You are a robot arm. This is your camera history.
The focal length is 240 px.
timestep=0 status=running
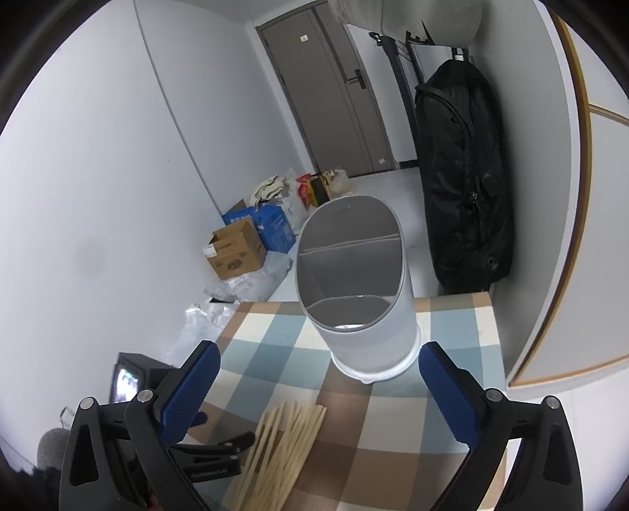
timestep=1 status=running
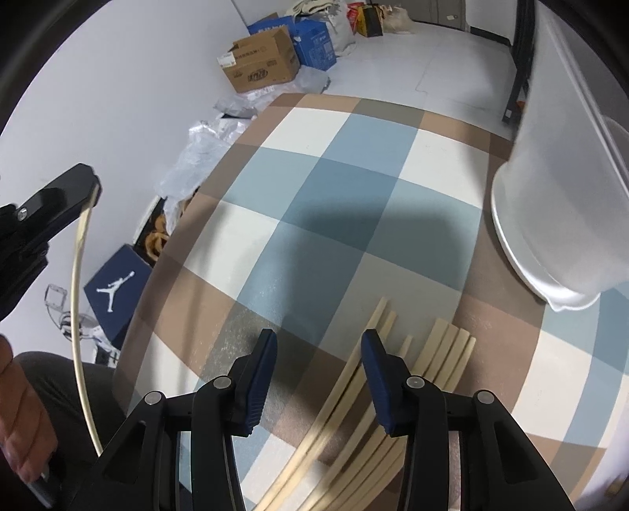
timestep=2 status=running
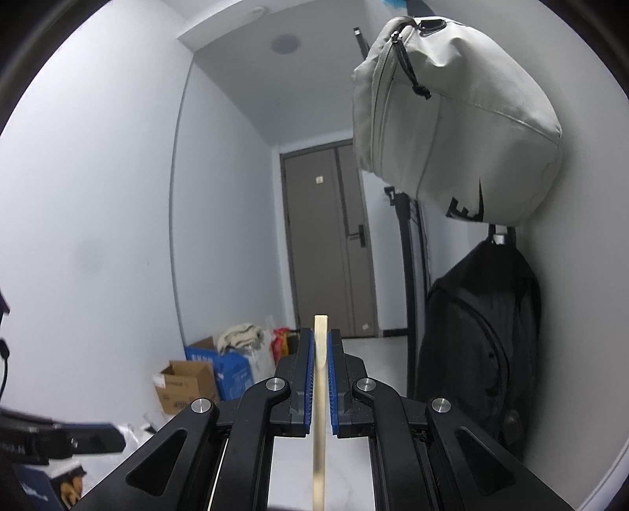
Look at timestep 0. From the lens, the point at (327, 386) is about 10.7 inches away.
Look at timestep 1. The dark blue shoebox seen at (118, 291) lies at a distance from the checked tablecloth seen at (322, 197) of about 29.6 inches.
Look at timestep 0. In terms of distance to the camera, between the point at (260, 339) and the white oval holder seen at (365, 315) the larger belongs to the point at (260, 339).
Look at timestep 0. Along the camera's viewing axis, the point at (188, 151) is 42.9 inches out.
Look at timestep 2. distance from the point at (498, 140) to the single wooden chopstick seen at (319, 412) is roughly 9.5 inches
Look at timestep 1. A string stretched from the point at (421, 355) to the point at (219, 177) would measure 8.3 inches.
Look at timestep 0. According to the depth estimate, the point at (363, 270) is 9.4 inches from the camera.
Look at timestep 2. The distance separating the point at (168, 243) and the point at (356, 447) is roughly 51.7 inches.
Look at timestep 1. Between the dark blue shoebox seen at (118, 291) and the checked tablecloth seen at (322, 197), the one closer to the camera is the checked tablecloth.
